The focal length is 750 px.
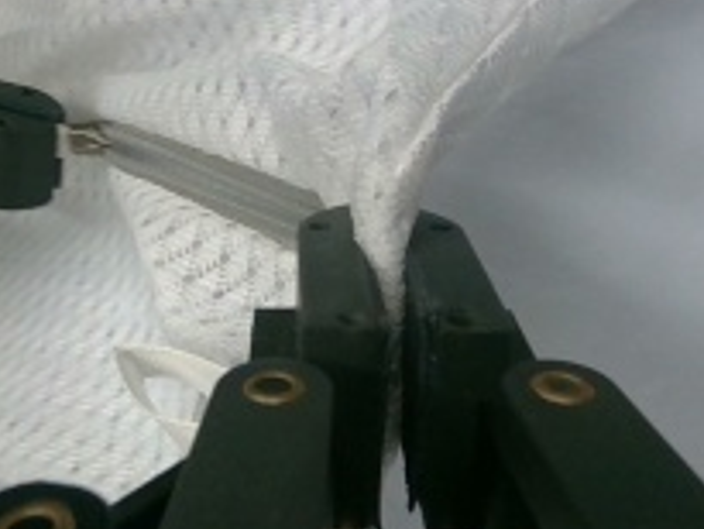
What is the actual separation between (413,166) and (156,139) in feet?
0.309

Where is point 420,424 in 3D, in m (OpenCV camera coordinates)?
(0.007, 0.017, 0.081)

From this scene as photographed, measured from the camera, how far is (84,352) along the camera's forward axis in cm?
20.7

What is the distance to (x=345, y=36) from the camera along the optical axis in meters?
0.171

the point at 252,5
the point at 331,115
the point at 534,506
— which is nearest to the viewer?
the point at 534,506

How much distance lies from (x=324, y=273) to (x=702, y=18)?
0.428 feet

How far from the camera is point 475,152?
186 mm

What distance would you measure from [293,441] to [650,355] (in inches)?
4.42

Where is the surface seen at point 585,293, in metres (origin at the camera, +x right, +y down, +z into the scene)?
(0.050, 0.006, 0.165)

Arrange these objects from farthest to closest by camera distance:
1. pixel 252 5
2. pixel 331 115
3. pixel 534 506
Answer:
pixel 252 5 > pixel 331 115 > pixel 534 506

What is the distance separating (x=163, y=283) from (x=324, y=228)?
77 mm

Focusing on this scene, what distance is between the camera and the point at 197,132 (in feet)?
0.578

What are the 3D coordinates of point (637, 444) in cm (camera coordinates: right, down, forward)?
(2.4, 1.5, 6.4)

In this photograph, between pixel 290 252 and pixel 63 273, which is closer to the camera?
pixel 290 252

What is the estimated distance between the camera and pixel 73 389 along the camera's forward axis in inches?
8.01

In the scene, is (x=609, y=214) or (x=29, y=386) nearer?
(x=609, y=214)

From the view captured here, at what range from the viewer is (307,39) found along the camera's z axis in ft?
0.584

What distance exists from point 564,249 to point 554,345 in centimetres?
2.2

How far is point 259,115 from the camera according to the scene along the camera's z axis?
0.168m

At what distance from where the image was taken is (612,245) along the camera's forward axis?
16.6 centimetres

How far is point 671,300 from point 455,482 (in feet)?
0.316

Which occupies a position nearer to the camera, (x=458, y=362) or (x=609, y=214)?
(x=458, y=362)

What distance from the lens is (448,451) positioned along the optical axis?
0.080m
